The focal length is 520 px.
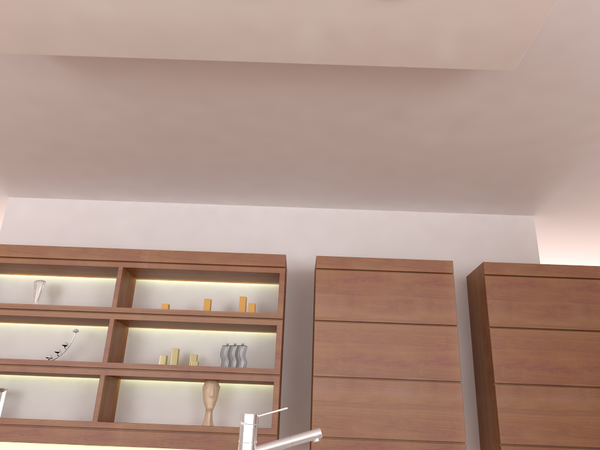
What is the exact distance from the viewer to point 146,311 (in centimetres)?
329

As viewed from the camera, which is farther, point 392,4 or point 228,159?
point 228,159

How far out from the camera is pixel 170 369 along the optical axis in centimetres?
316

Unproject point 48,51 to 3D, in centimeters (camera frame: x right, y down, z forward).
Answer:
(-105, -72, 216)

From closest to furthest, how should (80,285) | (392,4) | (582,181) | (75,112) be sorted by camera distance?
(392,4)
(75,112)
(582,181)
(80,285)

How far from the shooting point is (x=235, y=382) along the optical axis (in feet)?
11.0

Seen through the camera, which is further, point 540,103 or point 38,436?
point 38,436

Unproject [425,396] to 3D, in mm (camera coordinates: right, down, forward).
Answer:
(749, 1029, 3111)

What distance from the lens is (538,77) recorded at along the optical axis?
241cm

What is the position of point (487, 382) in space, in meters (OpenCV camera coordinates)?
(1.18, 0.99, 3.26)

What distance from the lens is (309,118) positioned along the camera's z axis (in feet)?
9.19

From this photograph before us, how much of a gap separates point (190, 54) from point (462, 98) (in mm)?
1339

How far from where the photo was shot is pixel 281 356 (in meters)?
3.28

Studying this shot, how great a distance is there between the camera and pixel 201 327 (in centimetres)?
345

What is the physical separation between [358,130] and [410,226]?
1.24m

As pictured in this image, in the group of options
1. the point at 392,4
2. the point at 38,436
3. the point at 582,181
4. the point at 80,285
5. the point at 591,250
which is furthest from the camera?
the point at 591,250

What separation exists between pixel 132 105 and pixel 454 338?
2334mm

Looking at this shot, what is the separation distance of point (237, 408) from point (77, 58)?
2.27 m

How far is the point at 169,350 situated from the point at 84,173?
4.37 ft

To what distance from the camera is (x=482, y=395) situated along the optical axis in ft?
11.0

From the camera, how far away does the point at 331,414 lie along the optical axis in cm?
307

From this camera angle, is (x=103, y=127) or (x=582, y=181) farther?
(x=582, y=181)

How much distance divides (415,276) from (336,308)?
562mm
